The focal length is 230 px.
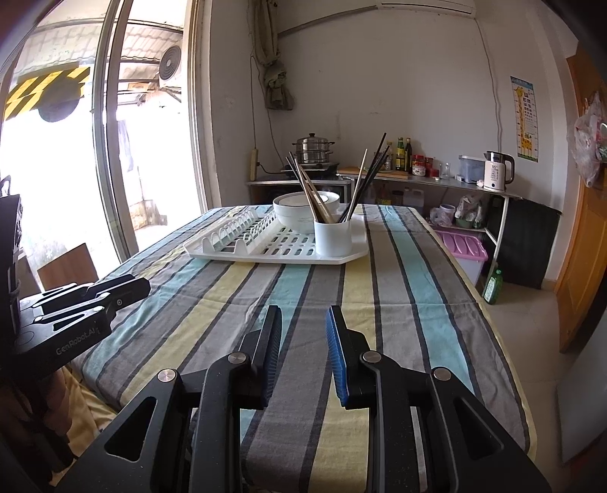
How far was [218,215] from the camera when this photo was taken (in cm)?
76.7

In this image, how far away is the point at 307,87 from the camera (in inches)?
61.07

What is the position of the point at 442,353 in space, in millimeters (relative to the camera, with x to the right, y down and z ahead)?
(154, 108, 206)

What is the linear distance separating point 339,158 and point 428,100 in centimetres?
87.1

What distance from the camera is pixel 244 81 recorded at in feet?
4.248

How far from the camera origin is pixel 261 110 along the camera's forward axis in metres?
1.549

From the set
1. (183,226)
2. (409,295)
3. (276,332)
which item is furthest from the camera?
(183,226)

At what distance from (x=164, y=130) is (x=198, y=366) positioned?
122.83 inches

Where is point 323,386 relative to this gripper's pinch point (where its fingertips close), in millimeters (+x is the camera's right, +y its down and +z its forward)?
(19, 87, 63)

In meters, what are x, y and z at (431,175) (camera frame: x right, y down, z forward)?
(0.902, -0.551, 1.373)

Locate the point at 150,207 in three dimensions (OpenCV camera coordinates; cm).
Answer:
(-238.9, -74.4, 306.9)

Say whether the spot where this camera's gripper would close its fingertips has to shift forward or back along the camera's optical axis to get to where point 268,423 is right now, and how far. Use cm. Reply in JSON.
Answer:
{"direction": "forward", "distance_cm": 2.9}

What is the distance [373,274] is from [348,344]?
0.293 meters

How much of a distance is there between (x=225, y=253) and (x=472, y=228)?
1.641m

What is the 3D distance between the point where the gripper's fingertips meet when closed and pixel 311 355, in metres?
0.123

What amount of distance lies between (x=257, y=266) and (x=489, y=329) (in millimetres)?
385

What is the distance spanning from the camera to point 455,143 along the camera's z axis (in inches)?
50.87

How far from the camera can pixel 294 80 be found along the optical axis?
1.549 metres

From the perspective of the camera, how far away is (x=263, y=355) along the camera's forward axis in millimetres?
82

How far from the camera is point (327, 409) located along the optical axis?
0.169 metres

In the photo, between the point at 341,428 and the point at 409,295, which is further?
the point at 409,295

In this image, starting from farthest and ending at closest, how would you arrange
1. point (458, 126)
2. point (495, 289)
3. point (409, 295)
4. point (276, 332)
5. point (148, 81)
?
point (148, 81)
point (458, 126)
point (495, 289)
point (409, 295)
point (276, 332)

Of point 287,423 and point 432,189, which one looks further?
point 432,189

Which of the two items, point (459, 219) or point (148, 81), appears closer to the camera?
point (459, 219)

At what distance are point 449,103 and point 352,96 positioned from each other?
29.81 inches

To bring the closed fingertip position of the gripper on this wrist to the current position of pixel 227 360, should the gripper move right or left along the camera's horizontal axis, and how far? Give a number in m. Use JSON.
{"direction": "left", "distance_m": 0.028}

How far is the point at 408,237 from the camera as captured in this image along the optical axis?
1.601ft
